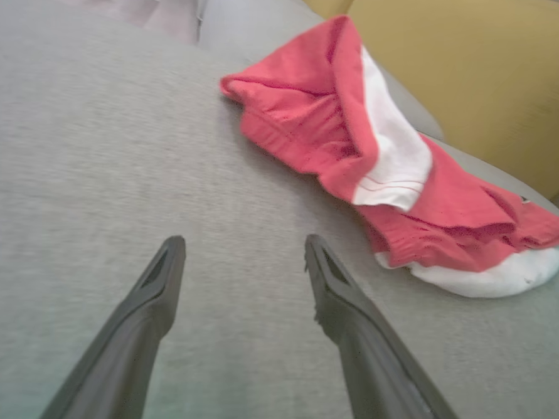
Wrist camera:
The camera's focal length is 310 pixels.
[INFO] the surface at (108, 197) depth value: 0.13 meters
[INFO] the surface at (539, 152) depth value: 0.72 meters
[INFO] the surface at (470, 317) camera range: 0.19 meters
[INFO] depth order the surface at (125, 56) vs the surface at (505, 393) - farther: the surface at (125, 56)
